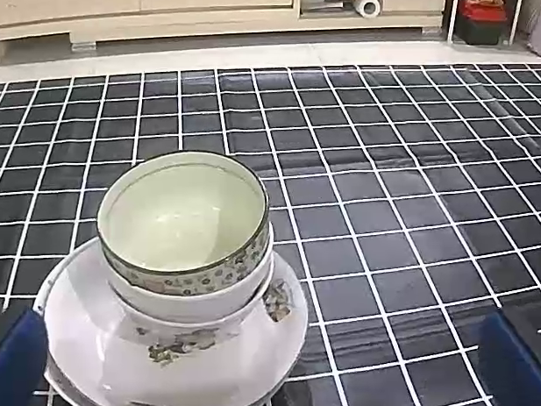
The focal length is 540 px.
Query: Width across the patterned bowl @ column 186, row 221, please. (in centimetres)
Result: Close to 10 centimetres.
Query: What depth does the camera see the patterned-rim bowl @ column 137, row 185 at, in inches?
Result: It's about 13 inches away.
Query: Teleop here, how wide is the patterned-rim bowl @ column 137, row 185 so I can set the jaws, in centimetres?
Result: Probably around 10 centimetres.
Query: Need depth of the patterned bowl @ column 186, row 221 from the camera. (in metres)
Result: Estimated at 0.32 metres.
